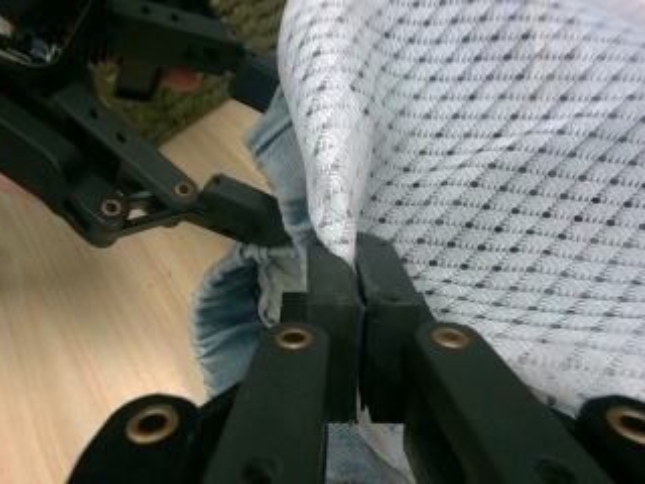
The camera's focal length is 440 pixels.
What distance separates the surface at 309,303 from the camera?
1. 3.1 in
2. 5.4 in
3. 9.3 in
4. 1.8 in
1
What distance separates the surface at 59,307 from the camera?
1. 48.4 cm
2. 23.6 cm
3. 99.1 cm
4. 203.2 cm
2
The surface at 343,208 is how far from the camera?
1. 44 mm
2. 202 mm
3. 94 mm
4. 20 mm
3
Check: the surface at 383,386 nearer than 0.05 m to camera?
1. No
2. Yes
1
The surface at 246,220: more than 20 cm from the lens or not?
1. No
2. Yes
1
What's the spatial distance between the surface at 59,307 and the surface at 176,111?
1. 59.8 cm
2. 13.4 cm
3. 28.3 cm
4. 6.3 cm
2
